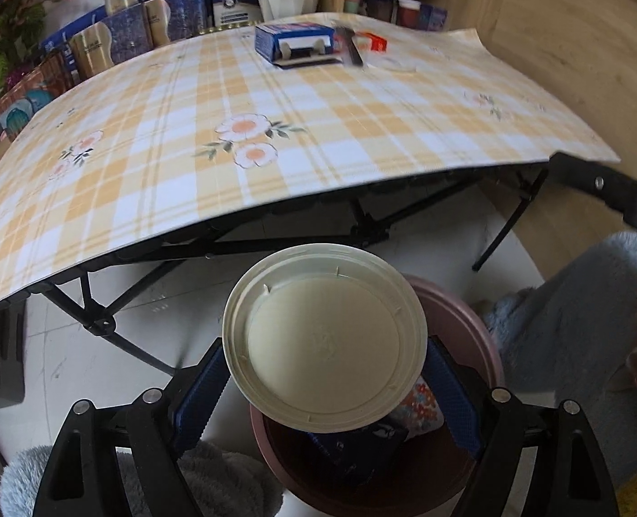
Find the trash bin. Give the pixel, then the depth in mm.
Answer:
(472, 325), 266 mm

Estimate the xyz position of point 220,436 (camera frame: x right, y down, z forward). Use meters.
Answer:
(-0.207, 0.372, 0.470)

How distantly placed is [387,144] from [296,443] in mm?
300

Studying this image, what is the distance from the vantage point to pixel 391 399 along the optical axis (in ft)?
0.33

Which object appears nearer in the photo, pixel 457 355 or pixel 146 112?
pixel 146 112

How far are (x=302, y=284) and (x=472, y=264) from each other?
747mm

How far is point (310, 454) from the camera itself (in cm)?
25.3

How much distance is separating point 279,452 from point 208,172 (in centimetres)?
23.4

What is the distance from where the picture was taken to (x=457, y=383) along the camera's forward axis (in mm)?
80

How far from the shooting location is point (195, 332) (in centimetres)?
59.0

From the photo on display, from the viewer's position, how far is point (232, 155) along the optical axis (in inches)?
6.31

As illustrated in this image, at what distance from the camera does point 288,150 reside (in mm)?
163

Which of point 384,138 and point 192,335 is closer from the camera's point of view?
point 384,138

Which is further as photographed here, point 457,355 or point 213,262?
point 213,262

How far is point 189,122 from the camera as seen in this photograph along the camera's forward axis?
0.609 ft

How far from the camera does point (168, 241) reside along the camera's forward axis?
132 mm

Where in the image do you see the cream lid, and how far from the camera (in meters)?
(324, 336), 0.120 meters

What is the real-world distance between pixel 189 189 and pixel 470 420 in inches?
6.64

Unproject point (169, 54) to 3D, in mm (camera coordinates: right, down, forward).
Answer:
(-261, -356, 335)
